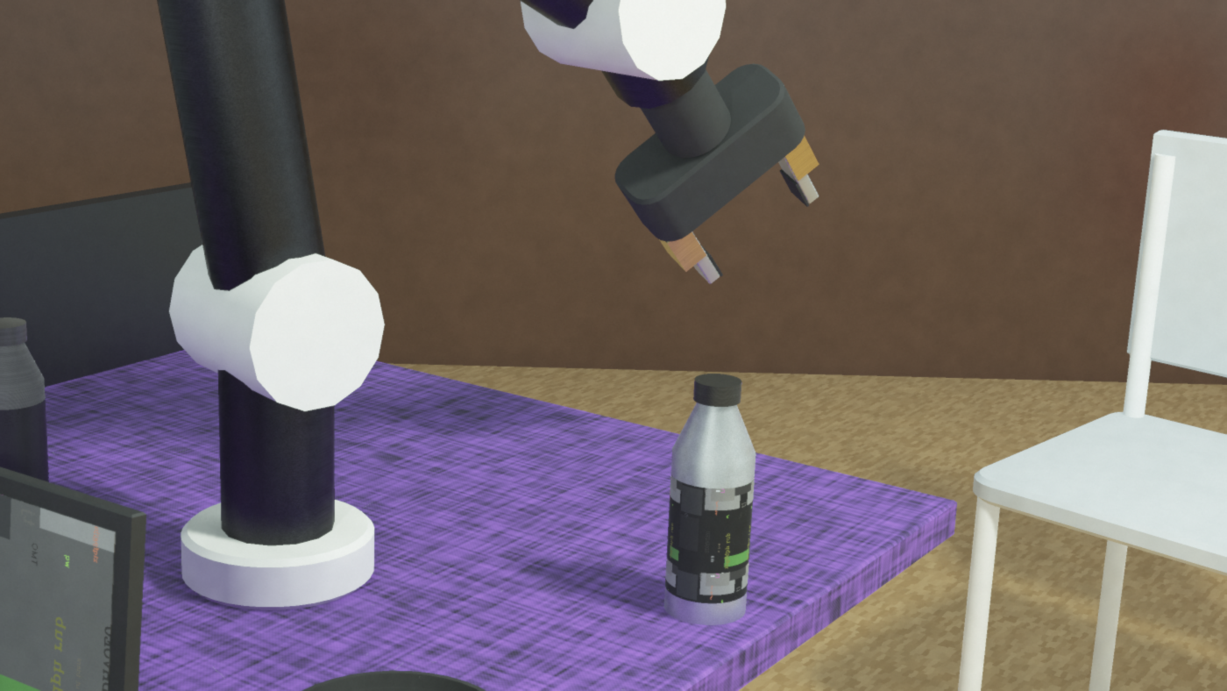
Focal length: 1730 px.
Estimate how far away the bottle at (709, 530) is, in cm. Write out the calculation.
Real size ≈ 16.2 cm
Edges: (704, 624), (718, 373)
Apparent size = √((718 − 704)² + (624 − 373)²) = 251 px
Distance = focal length × real size ÷ apparent size = 1730 × 16.2 ÷ 251 = 111.7 cm
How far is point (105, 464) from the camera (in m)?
1.356
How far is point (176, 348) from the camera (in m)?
1.667
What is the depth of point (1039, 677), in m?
2.629
